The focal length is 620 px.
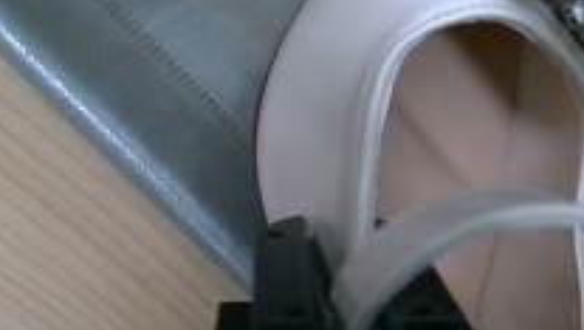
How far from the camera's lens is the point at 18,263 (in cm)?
13.6

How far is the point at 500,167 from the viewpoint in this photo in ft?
0.56

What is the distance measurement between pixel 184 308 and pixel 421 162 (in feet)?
0.24

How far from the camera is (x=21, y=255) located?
0.14m

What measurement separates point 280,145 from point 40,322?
0.07 meters

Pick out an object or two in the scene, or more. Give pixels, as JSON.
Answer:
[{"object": "cream slingback shoe", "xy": [331, 97]}]

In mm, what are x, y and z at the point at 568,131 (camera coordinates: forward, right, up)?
(146, 65, 8)

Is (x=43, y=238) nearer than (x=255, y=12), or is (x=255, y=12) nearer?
(x=43, y=238)

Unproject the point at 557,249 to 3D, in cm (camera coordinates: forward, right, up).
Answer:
(13.8, 6.0, -1.9)

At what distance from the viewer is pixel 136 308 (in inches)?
5.57

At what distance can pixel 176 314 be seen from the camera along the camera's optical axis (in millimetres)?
144

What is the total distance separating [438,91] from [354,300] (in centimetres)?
10.3

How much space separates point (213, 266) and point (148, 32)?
0.197 ft

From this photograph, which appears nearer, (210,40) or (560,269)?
(560,269)

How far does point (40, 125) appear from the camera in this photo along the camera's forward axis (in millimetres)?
144

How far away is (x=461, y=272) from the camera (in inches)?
5.97

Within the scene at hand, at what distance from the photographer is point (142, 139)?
14.8 cm
